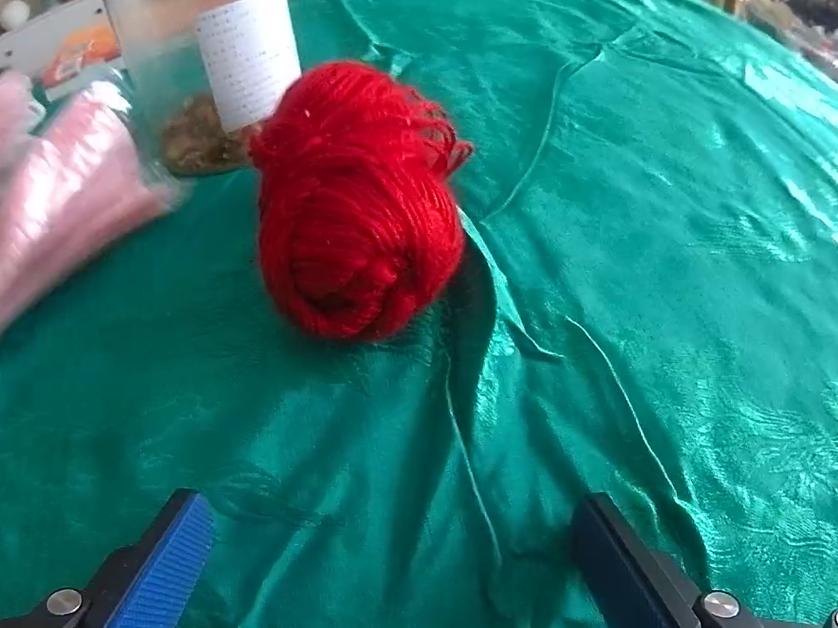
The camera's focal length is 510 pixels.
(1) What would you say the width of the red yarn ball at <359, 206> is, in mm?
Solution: My estimate is 57 mm.
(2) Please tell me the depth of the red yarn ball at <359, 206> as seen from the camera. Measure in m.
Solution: I'd say 0.12 m.
